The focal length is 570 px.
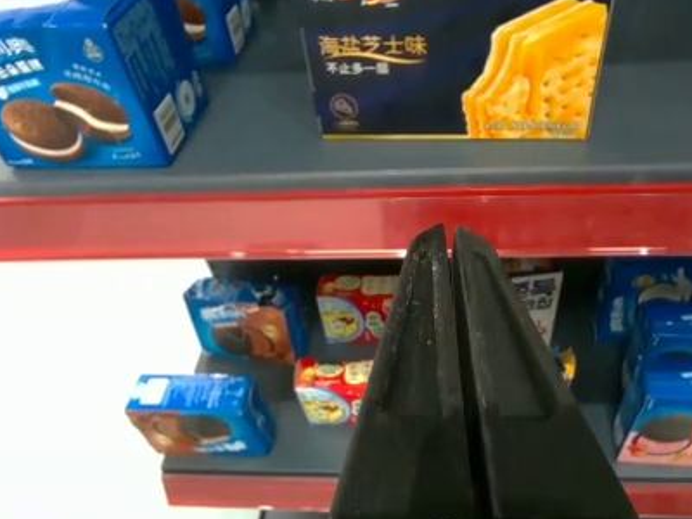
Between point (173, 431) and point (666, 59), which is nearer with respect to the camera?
point (666, 59)

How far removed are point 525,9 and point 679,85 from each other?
5.40 inches

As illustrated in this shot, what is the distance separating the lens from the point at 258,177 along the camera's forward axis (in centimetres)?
22.8

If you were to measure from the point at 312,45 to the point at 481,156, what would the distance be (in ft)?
0.274

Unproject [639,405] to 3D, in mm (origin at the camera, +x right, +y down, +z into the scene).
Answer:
(287, 143, 519)

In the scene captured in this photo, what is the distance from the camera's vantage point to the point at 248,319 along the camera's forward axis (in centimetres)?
67.0

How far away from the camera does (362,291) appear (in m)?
0.642

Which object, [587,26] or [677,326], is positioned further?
[677,326]

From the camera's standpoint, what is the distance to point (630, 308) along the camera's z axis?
0.623 metres

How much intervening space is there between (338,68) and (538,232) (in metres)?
0.105

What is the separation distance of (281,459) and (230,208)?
46.3 cm

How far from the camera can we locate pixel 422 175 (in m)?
0.233

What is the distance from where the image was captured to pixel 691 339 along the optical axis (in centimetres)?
53.2

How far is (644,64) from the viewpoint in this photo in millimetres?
315

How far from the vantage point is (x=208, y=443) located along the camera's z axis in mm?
610

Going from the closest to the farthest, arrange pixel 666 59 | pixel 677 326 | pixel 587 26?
pixel 587 26 < pixel 666 59 < pixel 677 326

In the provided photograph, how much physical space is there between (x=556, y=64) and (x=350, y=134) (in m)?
0.092

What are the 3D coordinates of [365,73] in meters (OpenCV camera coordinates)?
(0.009, -0.076, 0.234)

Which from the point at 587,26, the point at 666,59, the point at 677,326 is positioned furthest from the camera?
the point at 677,326

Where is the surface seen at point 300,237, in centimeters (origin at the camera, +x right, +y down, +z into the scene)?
(-1.7, -0.8, 22.0)

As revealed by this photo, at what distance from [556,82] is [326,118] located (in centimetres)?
9.9

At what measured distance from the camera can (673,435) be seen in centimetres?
53.2

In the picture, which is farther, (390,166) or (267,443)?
(267,443)
